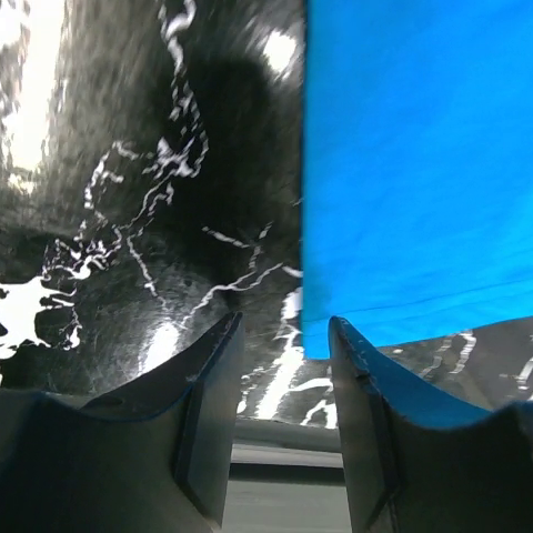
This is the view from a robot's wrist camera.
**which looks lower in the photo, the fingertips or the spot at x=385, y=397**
the spot at x=385, y=397

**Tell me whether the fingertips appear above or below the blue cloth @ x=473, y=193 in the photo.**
below

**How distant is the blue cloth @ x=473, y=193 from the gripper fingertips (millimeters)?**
79 millimeters

